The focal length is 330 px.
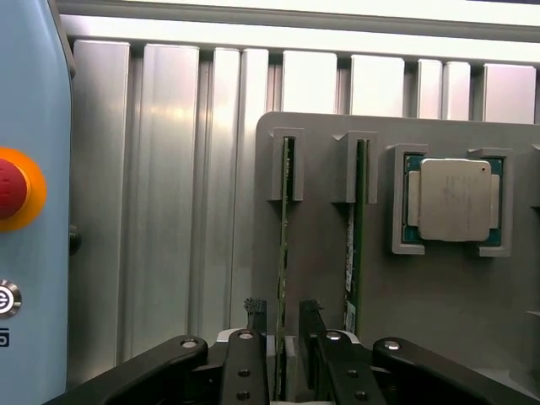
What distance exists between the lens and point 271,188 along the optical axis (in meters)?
0.183

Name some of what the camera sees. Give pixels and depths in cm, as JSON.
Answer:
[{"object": "processor chip", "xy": [454, 198], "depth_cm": 17.2}, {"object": "grey holder", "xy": [318, 254], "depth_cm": 18.3}, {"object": "ram", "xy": [282, 245], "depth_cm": 16.5}]

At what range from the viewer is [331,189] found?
0.603ft

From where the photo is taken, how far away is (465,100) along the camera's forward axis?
0.195 meters

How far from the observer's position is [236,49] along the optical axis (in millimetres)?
192

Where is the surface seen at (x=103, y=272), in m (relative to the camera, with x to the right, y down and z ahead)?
(-0.094, 0.038, 0.187)

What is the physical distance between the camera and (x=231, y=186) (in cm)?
19.0

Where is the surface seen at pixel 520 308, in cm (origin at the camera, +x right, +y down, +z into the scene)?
(14.3, 5.8, 18.8)

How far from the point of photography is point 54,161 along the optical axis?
0.151m

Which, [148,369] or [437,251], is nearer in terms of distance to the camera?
[148,369]

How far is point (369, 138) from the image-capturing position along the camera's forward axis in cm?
16.2

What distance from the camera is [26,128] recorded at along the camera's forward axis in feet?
0.482

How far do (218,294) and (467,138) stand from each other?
167 mm

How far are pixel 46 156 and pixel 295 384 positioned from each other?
16.2 centimetres

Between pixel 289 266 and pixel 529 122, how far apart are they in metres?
0.165

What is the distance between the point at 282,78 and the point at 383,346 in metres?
0.151
